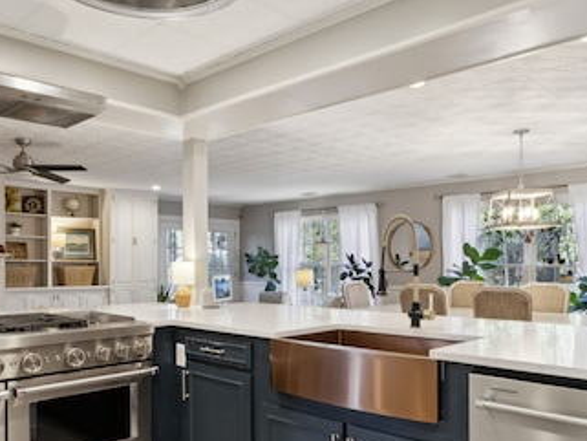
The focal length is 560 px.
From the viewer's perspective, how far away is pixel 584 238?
21.6ft

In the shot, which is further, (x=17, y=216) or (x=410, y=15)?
(x=17, y=216)

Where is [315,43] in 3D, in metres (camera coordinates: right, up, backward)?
(0.11, 0.94, -3.10)

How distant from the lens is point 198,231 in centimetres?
429

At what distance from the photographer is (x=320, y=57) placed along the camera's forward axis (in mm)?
3062

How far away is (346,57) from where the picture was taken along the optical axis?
2.94 meters

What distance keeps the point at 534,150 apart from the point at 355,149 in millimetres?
1843

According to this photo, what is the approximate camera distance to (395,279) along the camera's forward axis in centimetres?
838

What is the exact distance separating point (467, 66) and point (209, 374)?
6.67 feet

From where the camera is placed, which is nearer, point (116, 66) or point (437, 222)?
point (116, 66)

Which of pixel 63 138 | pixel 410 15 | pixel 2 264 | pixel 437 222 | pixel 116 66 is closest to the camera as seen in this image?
pixel 410 15

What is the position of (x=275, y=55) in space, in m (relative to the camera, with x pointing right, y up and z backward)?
(-0.11, 0.93, -3.32)

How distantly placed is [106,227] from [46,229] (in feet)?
2.67

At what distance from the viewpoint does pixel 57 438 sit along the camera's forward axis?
97.0 inches

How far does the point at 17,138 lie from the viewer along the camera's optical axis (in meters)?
4.95

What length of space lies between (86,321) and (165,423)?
69 centimetres

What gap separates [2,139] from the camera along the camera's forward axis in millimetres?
5024

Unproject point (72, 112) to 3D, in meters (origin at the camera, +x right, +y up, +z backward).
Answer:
(-1.25, 0.60, -3.20)

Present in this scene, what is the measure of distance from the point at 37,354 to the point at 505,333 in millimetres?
2024

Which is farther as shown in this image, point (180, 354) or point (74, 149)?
point (74, 149)

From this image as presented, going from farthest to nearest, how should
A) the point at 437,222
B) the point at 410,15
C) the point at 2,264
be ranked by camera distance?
the point at 437,222, the point at 2,264, the point at 410,15

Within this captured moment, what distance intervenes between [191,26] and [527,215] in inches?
124

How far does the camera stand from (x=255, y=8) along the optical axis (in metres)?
2.84
